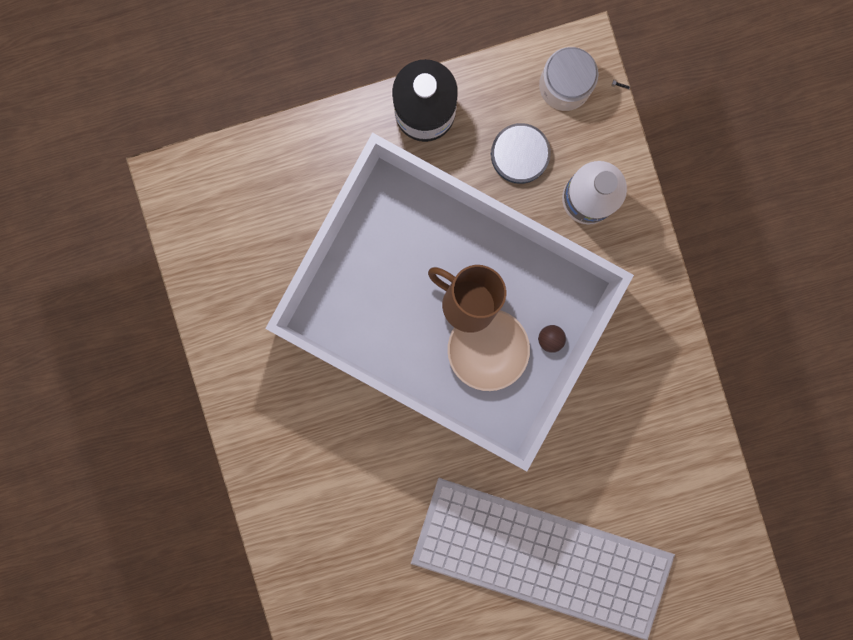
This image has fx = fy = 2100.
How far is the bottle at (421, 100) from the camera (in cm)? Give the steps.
Real size ≈ 8.4 cm
Edges: (393, 100), (456, 100)
Apparent size = 456 - 393 = 63 px
Depth = focal length · real size / apparent size = 2100 · 8.4 / 63 = 280.0 cm
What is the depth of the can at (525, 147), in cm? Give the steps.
Real size ≈ 8.6 cm
Edges: (499, 174), (541, 132)
Apparent size = √((541 - 499)² + (174 - 132)²) = 59 px
Depth = focal length · real size / apparent size = 2100 · 8.6 / 59 = 306.1 cm
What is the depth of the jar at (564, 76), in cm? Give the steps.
Real size ≈ 7.4 cm
Edges: (545, 67), (592, 91)
Apparent size = √((592 - 545)² + (91 - 67)²) = 53 px
Depth = focal length · real size / apparent size = 2100 · 7.4 / 53 = 293.2 cm
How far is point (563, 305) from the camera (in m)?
3.042
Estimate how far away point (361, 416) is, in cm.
304.3
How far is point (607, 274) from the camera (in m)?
2.903
